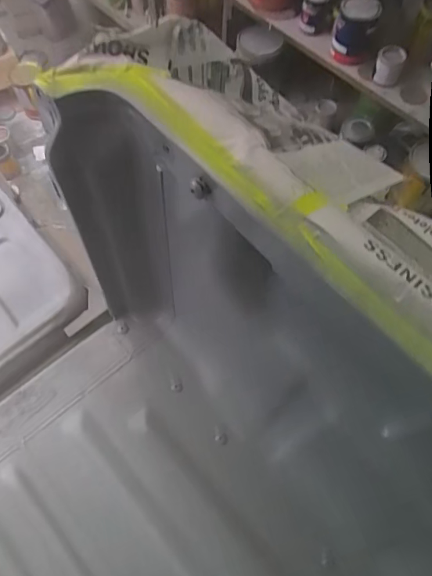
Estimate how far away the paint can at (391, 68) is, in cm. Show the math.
Opposite edges: (395, 44), (383, 87)
Physical span ≈ 11.2 cm
Span in the image = √((395 − 383)² + (87 − 44)²) = 45 px
Focal length ≈ 440 px
Depth = focal length × physical span ÷ span in the image = 440 × 11.2 ÷ 45 = 109.5 cm
